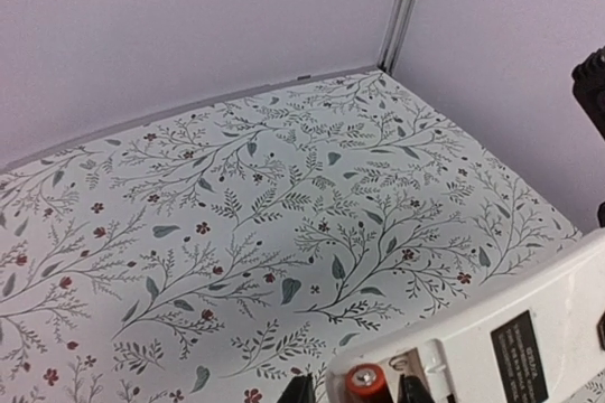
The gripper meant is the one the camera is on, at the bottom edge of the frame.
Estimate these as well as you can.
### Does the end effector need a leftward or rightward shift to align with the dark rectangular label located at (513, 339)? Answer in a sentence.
From the hand's current position, the dark rectangular label located at (513, 339) is to the right.

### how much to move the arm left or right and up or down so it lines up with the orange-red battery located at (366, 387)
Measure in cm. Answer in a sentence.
To face the orange-red battery located at (366, 387) head-on, the hand should translate 0.3 cm to the right and 0.2 cm up.

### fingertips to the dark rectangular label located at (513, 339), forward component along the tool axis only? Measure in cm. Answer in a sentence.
Along the tool axis, the dark rectangular label located at (513, 339) sits beyond the tool tip by 1.8 cm.

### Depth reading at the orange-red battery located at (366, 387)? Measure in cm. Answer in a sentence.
The orange-red battery located at (366, 387) appears at a camera distance of 9.2 cm.

